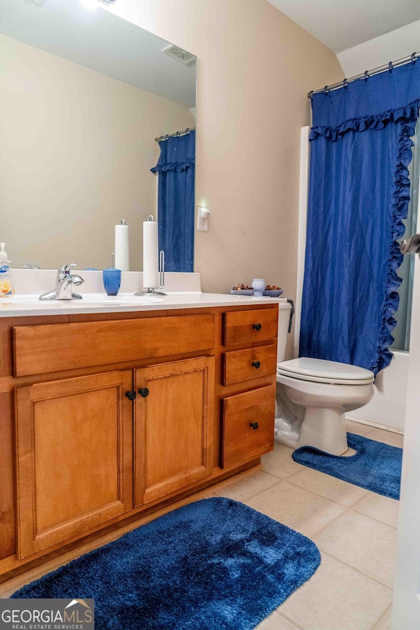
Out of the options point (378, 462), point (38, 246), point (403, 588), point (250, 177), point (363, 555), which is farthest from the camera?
point (250, 177)

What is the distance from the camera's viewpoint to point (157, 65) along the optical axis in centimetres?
191

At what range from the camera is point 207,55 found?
211 cm

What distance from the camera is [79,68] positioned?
1.67m

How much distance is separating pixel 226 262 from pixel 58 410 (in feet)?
4.49

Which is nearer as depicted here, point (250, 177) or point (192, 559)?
point (192, 559)

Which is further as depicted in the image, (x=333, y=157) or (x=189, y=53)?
(x=333, y=157)

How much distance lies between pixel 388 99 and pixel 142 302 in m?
1.85

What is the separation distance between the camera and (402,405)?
2.40m

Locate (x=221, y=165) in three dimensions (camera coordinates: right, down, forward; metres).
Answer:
(0.06, -0.79, 2.24)

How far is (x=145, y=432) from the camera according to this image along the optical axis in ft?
4.52

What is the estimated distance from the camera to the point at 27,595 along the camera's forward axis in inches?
43.6

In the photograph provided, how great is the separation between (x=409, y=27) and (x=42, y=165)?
230 centimetres

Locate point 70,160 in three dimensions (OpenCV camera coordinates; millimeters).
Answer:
(-546, -606, 1665)

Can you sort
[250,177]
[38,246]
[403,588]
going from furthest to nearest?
[250,177] → [38,246] → [403,588]

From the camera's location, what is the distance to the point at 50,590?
1.12 metres

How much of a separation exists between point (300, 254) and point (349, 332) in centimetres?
60

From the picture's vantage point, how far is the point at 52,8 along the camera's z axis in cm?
158

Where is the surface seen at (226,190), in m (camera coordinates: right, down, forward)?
(0.09, -0.67, 2.27)

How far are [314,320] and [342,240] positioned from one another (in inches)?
20.4

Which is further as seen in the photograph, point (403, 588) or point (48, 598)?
point (48, 598)

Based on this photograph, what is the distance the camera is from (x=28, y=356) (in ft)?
3.59

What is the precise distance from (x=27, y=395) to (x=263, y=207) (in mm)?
1807
